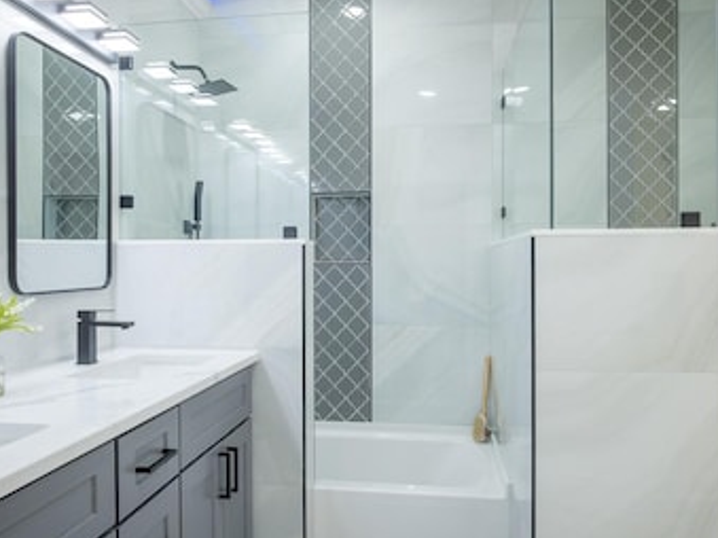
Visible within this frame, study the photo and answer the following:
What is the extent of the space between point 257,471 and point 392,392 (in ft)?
3.66

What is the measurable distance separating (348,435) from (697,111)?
2.18 m

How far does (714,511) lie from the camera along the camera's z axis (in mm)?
1793

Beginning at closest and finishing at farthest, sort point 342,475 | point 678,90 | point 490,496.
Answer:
point 678,90 < point 490,496 < point 342,475

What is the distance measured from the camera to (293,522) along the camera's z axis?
2.33 metres

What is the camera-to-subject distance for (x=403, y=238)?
3276mm

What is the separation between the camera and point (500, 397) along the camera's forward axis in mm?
2751

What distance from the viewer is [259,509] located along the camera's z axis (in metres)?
2.33

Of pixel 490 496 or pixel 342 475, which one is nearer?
pixel 490 496

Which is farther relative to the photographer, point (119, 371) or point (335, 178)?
point (335, 178)

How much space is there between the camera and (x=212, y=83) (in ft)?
8.40

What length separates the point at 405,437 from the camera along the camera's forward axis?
315cm

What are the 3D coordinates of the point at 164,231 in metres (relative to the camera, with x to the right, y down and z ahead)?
(-0.80, -0.15, 2.51)

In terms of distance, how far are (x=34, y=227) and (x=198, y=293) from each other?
62cm

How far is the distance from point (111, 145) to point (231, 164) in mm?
492

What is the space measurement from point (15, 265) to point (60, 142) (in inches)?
19.2

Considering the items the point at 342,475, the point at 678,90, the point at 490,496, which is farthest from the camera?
the point at 342,475

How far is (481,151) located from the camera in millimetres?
3252

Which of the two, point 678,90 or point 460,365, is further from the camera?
point 460,365

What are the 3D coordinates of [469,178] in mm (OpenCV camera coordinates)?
(586, -481, 3255)

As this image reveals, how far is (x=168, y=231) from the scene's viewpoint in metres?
2.51

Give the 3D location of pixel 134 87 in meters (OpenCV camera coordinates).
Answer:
(-0.94, -0.76, 2.54)

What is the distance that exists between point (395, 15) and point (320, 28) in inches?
16.1
